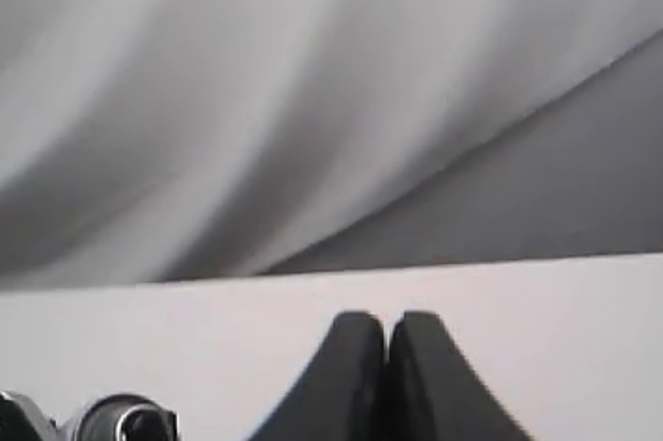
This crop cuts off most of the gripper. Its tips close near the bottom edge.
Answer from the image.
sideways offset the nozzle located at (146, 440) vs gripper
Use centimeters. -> left by 10.8cm
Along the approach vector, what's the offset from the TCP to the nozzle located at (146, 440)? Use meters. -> 0.273m
